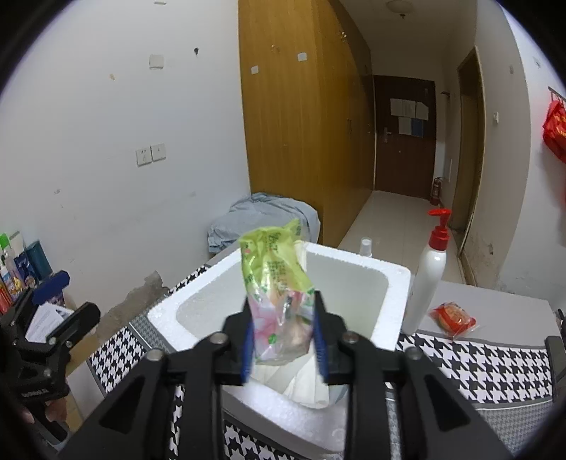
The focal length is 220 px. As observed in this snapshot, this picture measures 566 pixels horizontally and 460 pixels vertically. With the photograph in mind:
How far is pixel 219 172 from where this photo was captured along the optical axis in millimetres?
1329

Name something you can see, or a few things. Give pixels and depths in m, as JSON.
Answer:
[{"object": "white foam box", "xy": [353, 261], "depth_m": 0.207}]

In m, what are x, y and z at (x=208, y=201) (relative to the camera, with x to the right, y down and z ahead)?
(-0.476, -0.249, 1.316)

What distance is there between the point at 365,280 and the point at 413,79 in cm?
384.7

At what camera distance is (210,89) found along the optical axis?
1.056 metres

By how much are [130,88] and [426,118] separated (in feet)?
12.164

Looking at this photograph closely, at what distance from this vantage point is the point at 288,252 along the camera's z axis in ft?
0.384

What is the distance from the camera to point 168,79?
0.799 m

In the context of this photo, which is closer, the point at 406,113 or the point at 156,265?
the point at 156,265

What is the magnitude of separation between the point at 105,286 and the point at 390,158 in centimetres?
388.8

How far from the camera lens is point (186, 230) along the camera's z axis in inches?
47.58

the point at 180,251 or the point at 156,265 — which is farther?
the point at 180,251

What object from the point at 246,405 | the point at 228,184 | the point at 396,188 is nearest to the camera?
the point at 246,405

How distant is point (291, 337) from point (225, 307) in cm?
13.0

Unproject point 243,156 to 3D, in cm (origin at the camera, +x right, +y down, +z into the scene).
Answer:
(-29.1, -62.2, 149.7)

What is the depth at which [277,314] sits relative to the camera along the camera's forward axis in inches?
3.97

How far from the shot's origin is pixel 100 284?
766mm

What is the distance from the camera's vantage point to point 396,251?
183.5 cm
